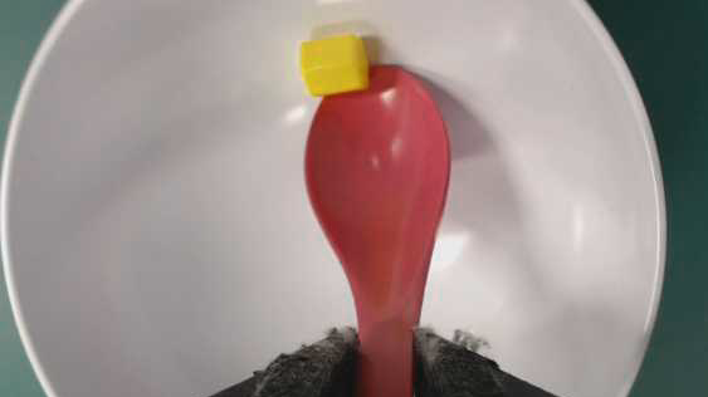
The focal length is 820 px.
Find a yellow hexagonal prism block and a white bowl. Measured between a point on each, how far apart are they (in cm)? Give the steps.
Yellow hexagonal prism block: at (333, 65), depth: about 19.1 cm
White bowl: at (151, 250), depth: about 22.1 cm
Gap in the image plane: about 6.6 cm
Depth gap = 22.1 - 19.1 = 3.0 cm
Straight-line distance = sqrt(gap in the image plane^2 + depth gap^2) = sqrt(6.6^2 + 3.0^2) = 7.2 cm
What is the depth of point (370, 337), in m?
0.164
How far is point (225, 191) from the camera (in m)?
0.230
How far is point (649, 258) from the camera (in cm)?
16.5
